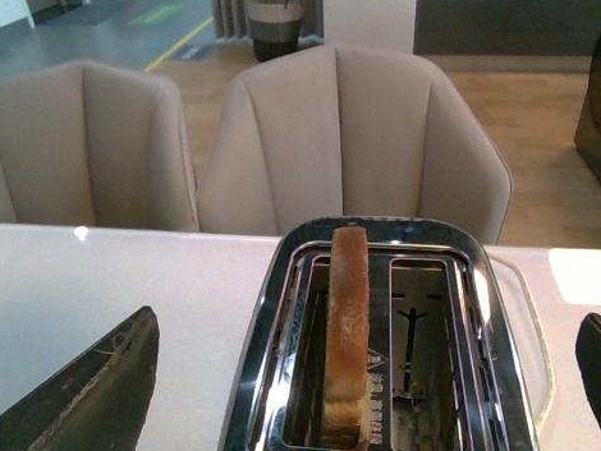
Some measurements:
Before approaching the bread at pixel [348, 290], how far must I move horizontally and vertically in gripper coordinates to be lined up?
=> In gripper coordinates, pointing the fingers straight at the bread at pixel [348, 290] calls for a shift of 0.4 cm to the right and 9.2 cm down.
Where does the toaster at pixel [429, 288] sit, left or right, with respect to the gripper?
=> Looks like right.
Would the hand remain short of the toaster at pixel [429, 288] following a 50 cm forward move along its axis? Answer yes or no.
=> No
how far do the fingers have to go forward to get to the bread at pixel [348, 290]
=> 12.7 cm.
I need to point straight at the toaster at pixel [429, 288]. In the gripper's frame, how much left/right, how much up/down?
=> It's 6.6 cm to the right and 15.9 cm down.
